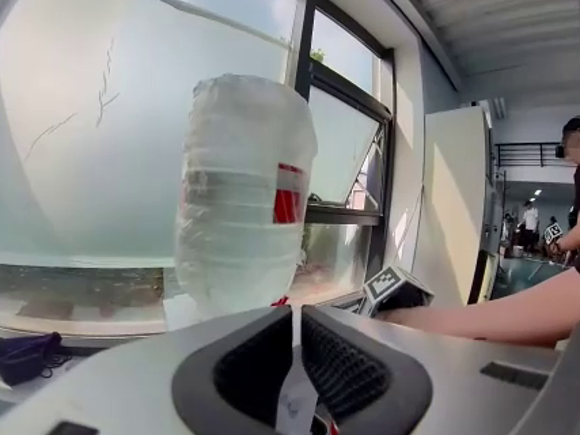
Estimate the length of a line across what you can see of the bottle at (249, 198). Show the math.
Actual size: about 21.8 cm
Endpoints: (181, 191), (304, 205)
Apparent size = sqrt((304 - 181)^2 + (205 - 191)^2) = 124 px
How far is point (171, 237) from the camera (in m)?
0.79
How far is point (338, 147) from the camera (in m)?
1.29
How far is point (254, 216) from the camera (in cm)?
31.4
